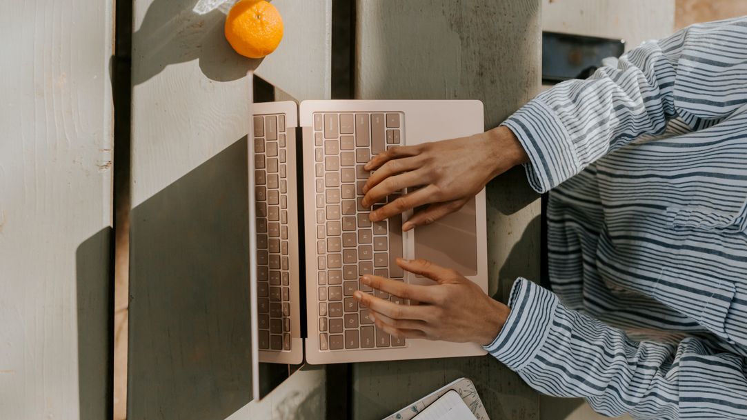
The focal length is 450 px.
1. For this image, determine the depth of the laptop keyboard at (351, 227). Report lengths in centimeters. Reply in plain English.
The distance from the camera to the laptop keyboard at (351, 227) comes out to 52.6 cm.
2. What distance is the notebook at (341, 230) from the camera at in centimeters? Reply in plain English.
The distance between the lens and the notebook at (341, 230) is 52.4 cm.
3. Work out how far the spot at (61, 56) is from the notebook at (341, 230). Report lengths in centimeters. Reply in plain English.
distance from the spot at (61, 56) to the notebook at (341, 230) is roughly 40.8 cm
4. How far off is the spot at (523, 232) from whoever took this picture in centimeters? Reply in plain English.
The photo places the spot at (523, 232) at a depth of 57.7 cm.
